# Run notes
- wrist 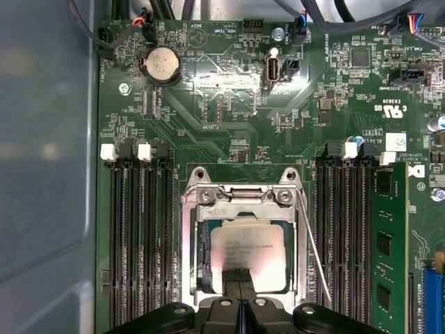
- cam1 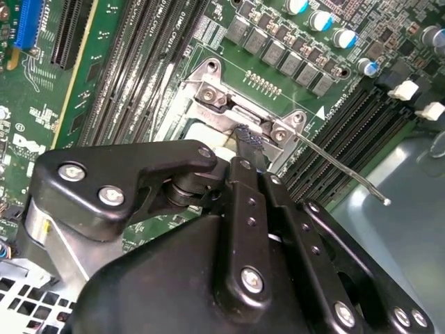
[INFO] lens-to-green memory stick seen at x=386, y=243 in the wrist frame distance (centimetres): 15.0
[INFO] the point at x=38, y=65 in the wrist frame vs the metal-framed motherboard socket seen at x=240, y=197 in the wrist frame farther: metal-framed motherboard socket seen at x=240, y=197 in the wrist frame
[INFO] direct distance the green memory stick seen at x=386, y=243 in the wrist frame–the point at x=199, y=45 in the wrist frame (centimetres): 15.8
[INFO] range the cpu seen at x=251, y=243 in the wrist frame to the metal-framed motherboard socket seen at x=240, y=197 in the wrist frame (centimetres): 2.8
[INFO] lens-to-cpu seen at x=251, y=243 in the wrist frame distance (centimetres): 16.0
